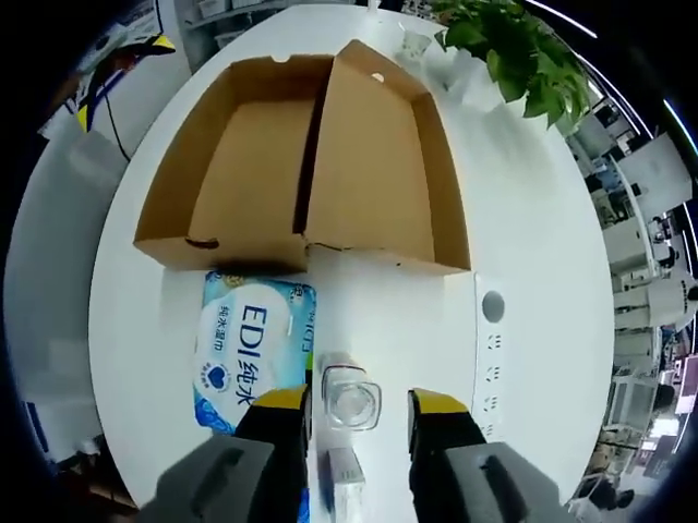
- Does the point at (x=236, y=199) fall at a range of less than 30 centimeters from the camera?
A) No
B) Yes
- B)
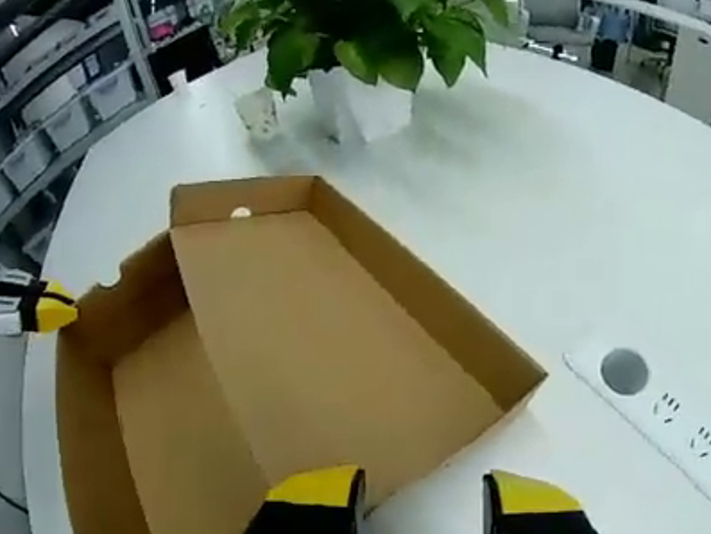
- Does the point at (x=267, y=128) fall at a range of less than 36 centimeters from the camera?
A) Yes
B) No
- B)
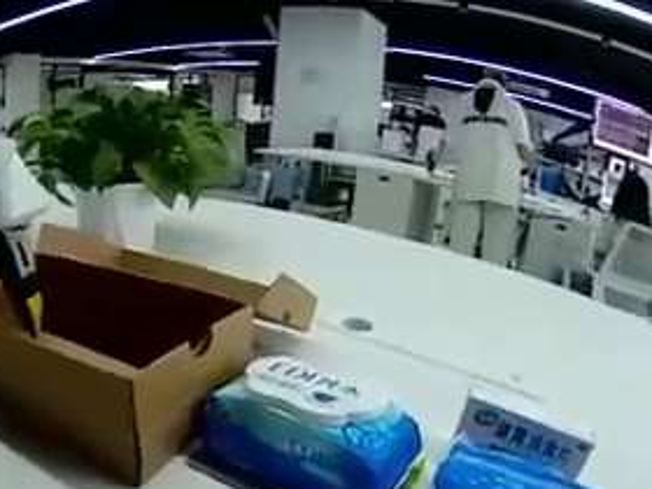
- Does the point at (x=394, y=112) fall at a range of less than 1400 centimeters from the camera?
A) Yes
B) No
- A)
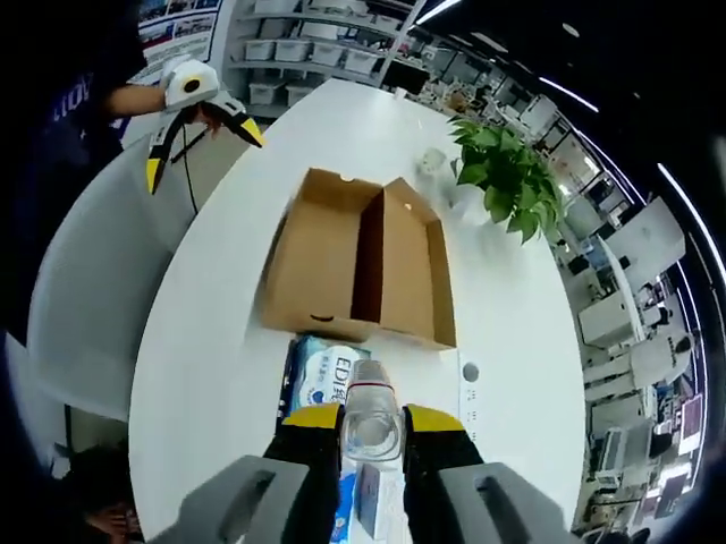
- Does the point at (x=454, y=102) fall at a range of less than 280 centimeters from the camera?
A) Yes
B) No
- B)
